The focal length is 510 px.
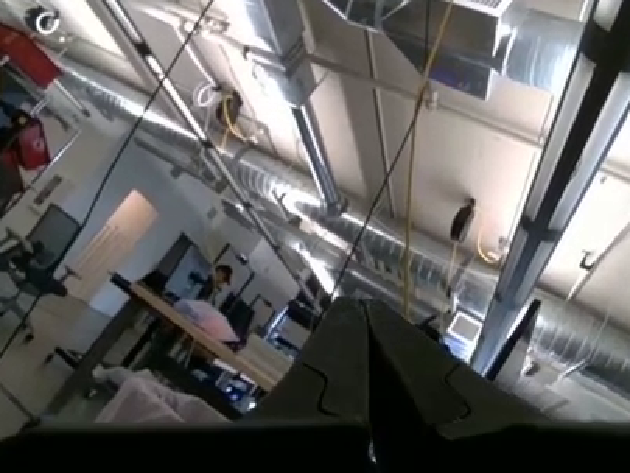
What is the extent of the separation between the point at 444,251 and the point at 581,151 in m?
2.36

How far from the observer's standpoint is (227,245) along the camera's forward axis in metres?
4.69

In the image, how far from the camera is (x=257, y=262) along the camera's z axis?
4726 millimetres

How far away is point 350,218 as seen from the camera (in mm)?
4408

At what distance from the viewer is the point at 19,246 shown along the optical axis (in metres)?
3.55

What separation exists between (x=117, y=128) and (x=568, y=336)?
4254mm

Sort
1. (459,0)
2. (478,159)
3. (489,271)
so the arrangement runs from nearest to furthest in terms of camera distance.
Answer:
(459,0) → (478,159) → (489,271)

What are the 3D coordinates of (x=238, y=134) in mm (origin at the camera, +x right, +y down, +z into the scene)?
(-694, -925, 4583)

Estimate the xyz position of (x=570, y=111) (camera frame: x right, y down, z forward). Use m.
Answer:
(0.843, -0.414, 1.651)

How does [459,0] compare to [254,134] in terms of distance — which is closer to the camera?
[459,0]

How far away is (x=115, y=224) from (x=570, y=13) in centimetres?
369.2

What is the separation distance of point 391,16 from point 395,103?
107.4 cm

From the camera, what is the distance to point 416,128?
3262 millimetres

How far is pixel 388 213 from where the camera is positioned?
429.3 centimetres

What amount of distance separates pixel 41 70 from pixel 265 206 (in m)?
2.19

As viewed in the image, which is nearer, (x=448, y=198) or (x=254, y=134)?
(x=448, y=198)

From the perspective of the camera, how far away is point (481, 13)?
1887 millimetres

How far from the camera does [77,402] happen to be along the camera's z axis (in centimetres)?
333.6

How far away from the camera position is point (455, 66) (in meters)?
2.19

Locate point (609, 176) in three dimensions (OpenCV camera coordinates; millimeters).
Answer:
(1600, -326, 2717)

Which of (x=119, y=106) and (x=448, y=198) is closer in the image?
(x=448, y=198)

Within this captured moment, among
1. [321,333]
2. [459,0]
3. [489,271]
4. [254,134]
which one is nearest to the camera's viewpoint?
[321,333]

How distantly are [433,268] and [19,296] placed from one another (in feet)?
10.40
